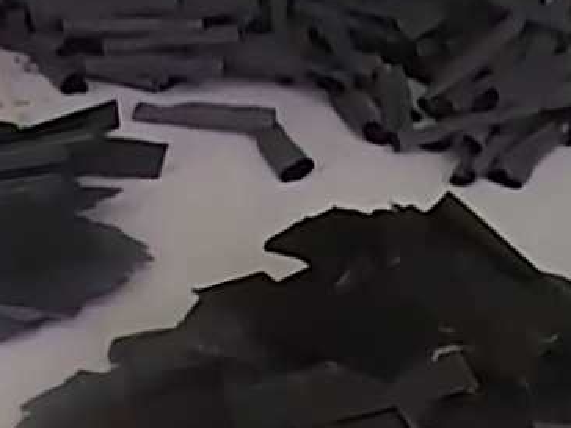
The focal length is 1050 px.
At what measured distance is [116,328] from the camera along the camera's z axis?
746 millimetres

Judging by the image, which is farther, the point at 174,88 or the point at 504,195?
the point at 174,88

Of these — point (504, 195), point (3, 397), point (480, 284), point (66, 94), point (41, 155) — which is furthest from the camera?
point (66, 94)

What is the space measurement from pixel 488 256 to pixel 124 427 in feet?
0.80

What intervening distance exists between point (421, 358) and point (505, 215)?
556 millimetres

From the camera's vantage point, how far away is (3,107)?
1165 millimetres

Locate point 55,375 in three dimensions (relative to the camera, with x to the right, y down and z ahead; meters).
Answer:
(-0.154, 0.109, 0.695)

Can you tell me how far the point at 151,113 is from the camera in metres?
1.20

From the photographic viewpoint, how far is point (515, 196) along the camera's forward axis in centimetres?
107.5

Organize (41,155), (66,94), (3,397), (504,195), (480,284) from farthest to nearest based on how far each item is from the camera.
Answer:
(66,94), (504,195), (41,155), (3,397), (480,284)

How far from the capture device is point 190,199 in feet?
3.41

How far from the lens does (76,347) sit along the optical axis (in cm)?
73.1

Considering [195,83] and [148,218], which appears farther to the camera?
[195,83]

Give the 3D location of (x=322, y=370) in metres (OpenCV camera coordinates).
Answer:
(0.019, 0.080, 0.532)

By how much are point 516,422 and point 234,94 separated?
0.85m

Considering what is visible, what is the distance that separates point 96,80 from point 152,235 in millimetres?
392

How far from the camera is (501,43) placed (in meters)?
1.22

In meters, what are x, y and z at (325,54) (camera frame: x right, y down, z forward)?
(0.045, -0.181, 1.211)

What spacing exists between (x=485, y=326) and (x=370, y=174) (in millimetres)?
565

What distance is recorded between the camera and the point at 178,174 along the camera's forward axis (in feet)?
3.49

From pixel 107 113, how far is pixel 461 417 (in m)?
0.55

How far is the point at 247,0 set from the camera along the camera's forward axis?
124.5cm

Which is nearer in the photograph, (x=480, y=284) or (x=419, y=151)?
(x=480, y=284)
